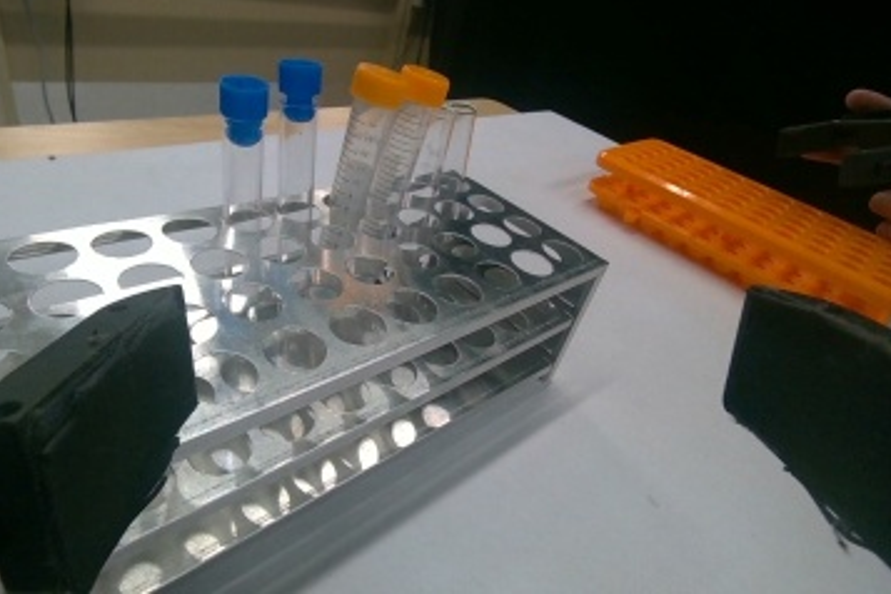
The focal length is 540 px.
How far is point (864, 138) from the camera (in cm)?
42.7
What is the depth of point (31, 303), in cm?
15.0
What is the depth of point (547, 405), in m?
0.268
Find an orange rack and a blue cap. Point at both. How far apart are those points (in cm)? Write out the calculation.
Orange rack: at (752, 233), depth ≈ 39.7 cm
Blue cap: at (240, 88), depth ≈ 17.0 cm
Difference across the image ≈ 31.2 cm
Depth difference = 39.7 - 17.0 = 22.7 cm
Straight-line distance = sqrt(difference across the image^2 + depth difference^2) = sqrt(31.2^2 + 22.7^2) = 38.6 cm
